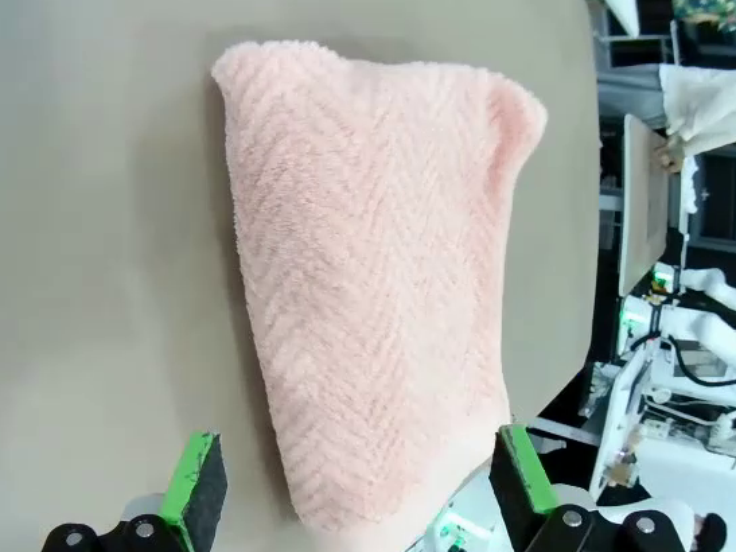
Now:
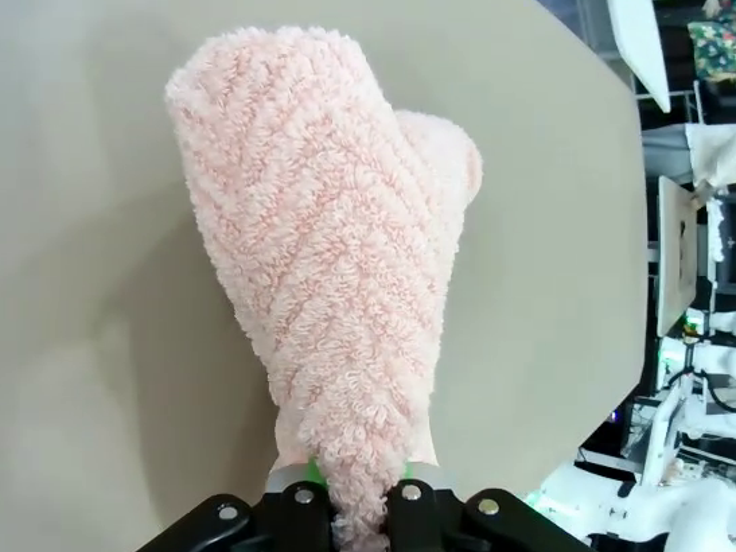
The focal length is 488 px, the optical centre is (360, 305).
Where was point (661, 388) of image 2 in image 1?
[622, 353]
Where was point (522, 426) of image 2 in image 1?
hidden
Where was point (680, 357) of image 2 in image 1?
[645, 319]
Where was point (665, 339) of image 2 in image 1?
[628, 299]
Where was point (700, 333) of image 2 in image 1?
[669, 290]
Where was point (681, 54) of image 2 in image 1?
out of view
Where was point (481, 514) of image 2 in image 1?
on the gripper
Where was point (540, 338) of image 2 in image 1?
hidden
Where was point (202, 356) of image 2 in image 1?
out of view
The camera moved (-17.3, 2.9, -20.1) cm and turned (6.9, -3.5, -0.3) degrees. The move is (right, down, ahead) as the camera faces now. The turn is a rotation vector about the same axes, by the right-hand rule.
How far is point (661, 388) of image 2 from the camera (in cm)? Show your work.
Same point in image 1: (622, 353)
Lens distortion: too large to triangulate
Depth by eye ≈ 170.8 cm
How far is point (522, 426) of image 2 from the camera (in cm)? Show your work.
Same point in image 1: hidden, so can't triangulate
Depth by eye ≈ 50.2 cm
